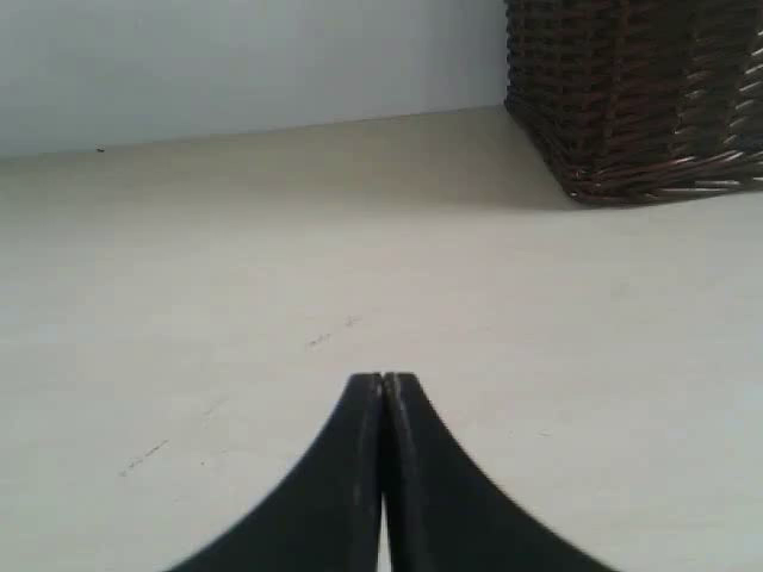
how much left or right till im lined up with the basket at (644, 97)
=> 18.1 cm to the right
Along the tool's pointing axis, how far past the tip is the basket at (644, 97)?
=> 32.2 cm
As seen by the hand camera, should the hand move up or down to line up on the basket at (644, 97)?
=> up
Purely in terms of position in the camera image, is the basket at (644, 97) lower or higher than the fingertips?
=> higher
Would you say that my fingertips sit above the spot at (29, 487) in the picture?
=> yes
